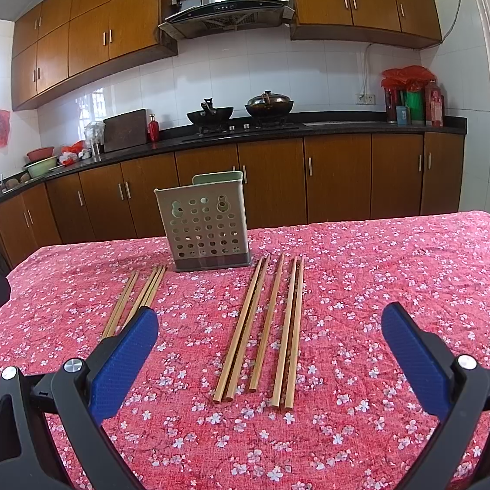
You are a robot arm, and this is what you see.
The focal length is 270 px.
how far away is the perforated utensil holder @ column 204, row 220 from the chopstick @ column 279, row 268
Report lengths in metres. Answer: 0.136 m
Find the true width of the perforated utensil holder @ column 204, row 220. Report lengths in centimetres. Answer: 13.0 cm
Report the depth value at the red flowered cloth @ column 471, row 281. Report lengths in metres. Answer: 0.320 m
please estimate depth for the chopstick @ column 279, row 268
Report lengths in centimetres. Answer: 41.5 cm
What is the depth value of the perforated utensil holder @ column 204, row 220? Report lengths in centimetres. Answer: 40.2 cm
